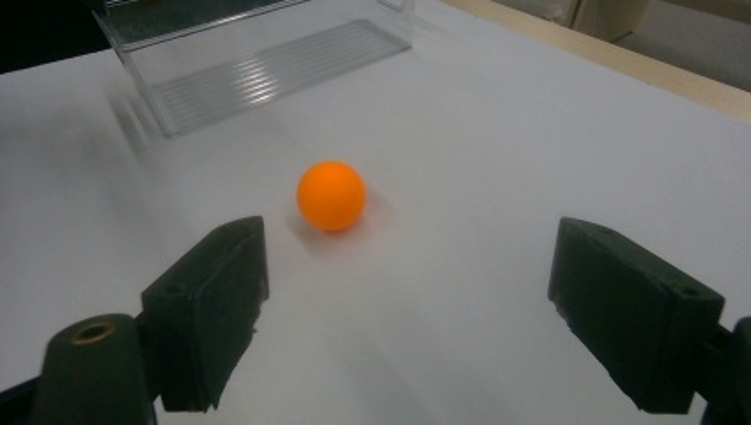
Would the tray located at (257, 54) be on the left or right hand side of a person looking over the camera's shoulder? Format: JSON
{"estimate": "left"}
Which way should the camera turn, right or left, for the tray located at (257, 54) to leave the frame before whatever is at the centre of the current view does? Format: JSON
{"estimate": "right"}
